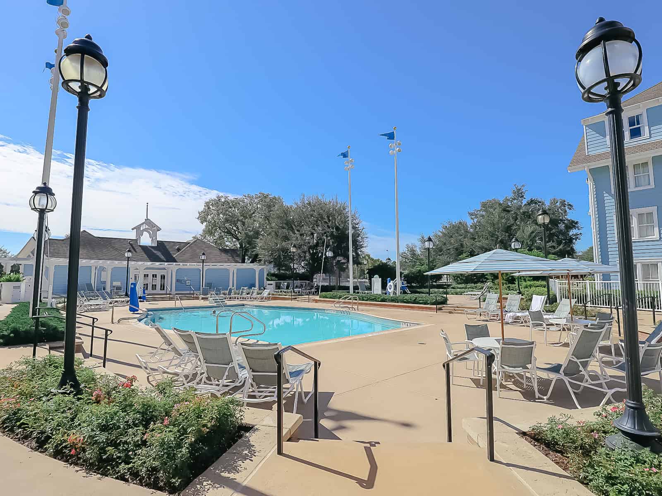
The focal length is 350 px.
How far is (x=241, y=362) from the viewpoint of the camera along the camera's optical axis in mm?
5177

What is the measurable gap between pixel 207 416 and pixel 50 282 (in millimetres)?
25885

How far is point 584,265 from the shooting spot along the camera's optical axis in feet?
26.3

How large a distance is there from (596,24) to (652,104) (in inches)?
769

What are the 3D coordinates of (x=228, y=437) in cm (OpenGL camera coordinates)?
(-89, -165, -309)

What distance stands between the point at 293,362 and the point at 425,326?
610cm

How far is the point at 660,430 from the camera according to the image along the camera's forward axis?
2793 mm

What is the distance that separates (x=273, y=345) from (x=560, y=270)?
21.2 ft

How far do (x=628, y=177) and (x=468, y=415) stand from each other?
766 inches

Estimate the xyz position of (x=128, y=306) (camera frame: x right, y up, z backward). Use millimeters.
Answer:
(-9969, -2881, -17714)

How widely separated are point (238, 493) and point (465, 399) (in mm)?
3476

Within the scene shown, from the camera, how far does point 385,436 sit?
3.69m

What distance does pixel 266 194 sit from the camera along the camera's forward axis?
4704 centimetres

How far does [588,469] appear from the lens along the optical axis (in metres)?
2.42

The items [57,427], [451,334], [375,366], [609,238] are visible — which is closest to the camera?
[57,427]

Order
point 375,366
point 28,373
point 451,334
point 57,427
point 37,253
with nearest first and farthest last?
point 57,427 < point 28,373 < point 375,366 < point 37,253 < point 451,334

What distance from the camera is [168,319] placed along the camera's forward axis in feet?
58.0

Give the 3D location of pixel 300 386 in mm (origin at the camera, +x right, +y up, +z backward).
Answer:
(-394, -1790, -4576)

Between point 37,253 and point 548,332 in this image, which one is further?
point 548,332

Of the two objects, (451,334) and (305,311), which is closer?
(451,334)

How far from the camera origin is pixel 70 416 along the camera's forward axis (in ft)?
10.8

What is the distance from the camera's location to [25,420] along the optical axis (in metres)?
3.37

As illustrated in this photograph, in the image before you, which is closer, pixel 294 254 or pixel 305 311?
pixel 305 311
